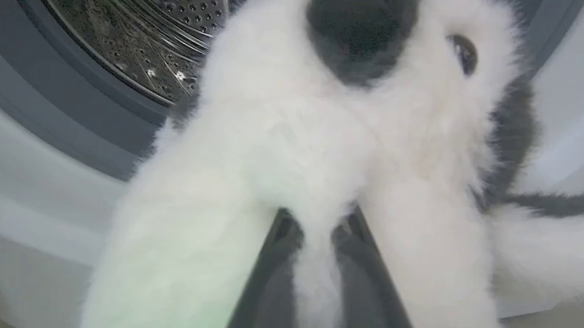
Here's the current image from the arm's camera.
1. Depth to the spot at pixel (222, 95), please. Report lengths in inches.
~4.0 inches
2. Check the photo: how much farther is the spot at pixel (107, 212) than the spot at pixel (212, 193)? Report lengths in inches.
~7.4 inches
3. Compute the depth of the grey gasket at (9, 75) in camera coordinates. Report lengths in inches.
~7.8 inches
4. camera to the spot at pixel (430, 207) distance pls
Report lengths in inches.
~3.5 inches
